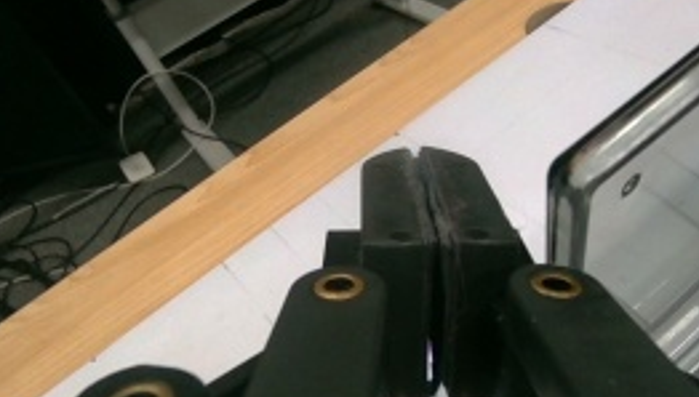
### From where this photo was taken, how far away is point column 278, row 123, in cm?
158.5 cm.

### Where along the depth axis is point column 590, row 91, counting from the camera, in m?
0.307 m.

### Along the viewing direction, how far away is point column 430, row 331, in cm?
8.9 cm.

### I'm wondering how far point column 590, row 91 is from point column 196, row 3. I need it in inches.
54.3 in.

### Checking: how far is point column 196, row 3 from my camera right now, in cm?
151.3 cm.

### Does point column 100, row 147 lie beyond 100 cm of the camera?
Yes.

